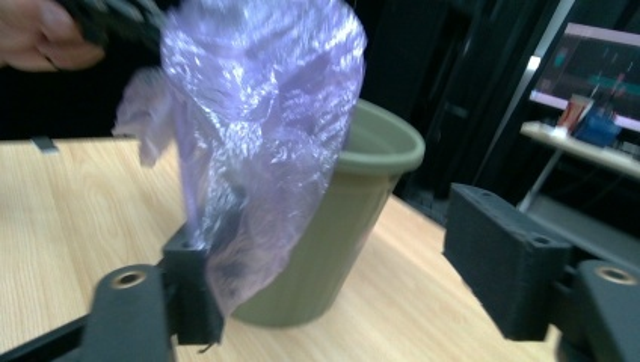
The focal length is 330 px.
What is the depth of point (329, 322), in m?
0.34
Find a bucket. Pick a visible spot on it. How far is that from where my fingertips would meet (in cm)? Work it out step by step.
Where the fingertips would meet: at (345, 206), depth ≈ 11.2 cm
Bucket: at (356, 201), depth ≈ 25.4 cm
Ahead = object depth − fingertip depth = 25.4 − 11.2 = 14.2 cm
Right of the fingertips ≈ 2.1 cm
Down from the fingertips ≈ 0.7 cm
Total distance = √(ahead² + right² + down²) = √(14.2² + 2.1² + 0.7²) = 14.4 cm
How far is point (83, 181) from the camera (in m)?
0.45
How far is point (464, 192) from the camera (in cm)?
9.3
